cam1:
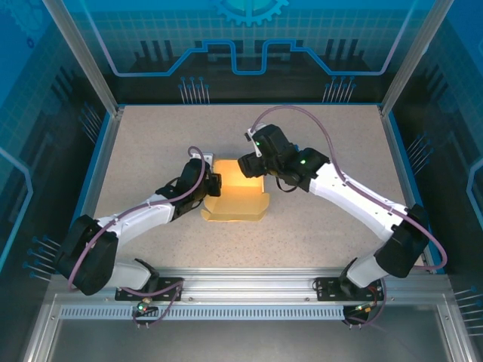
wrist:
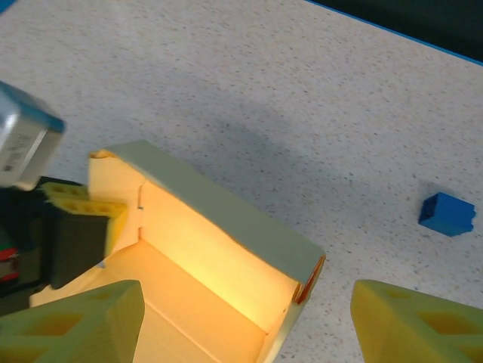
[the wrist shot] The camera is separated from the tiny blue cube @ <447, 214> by 12.3 in.
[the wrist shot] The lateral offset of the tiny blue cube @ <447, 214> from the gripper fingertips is 8.6 in right.
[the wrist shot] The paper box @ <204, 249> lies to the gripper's left.
